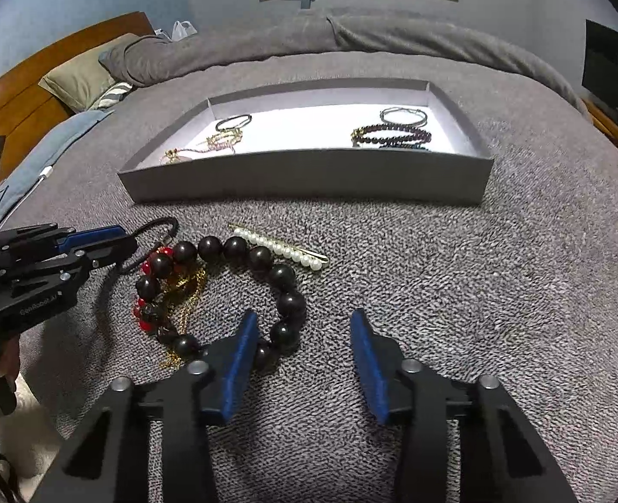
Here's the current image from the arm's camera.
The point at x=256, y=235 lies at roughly 0.150 m from the camera.
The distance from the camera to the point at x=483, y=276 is 0.124 m.
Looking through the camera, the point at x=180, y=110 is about 0.430 m away.
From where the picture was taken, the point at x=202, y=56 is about 0.708 m away.
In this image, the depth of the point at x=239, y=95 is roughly 0.299 m.
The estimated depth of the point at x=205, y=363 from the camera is 0.079 m.
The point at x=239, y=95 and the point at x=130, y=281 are 0.271 m apart.
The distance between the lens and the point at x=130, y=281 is 0.154 m.
